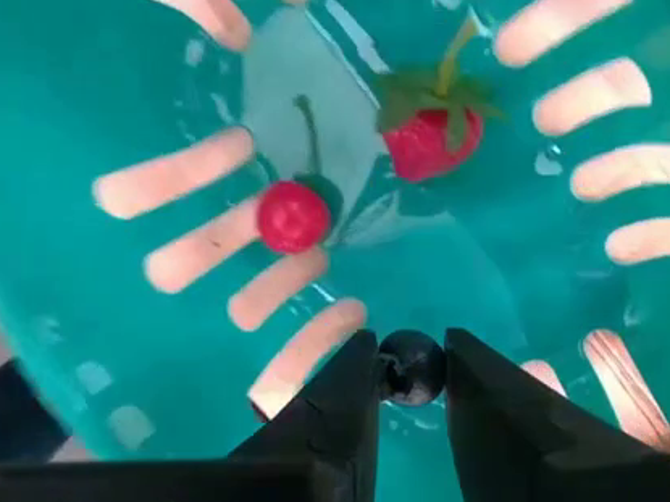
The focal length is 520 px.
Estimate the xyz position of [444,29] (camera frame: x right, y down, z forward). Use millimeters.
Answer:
(36, -72, 170)

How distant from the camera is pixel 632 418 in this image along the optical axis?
0.171m

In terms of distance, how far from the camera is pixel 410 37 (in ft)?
0.570

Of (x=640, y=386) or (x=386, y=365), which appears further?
(x=640, y=386)

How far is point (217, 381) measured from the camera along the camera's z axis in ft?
0.532

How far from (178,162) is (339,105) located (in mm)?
60

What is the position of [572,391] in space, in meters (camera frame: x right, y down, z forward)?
(0.089, 0.053, 0.190)

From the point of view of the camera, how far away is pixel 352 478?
0.192ft

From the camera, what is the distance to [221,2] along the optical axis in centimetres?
17.6

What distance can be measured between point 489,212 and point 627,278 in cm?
5.4

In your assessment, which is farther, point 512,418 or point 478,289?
point 478,289

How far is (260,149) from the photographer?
19.9 cm

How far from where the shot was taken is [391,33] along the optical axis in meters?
0.175

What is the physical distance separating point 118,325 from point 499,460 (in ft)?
0.361

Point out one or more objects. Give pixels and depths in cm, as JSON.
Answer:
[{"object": "strawberry", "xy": [433, 138], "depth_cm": 15.5}, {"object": "red cherry", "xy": [294, 213], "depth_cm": 18.4}]

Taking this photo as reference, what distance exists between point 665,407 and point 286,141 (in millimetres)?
158

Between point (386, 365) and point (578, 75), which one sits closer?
point (386, 365)

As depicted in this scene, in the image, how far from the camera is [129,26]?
158 mm
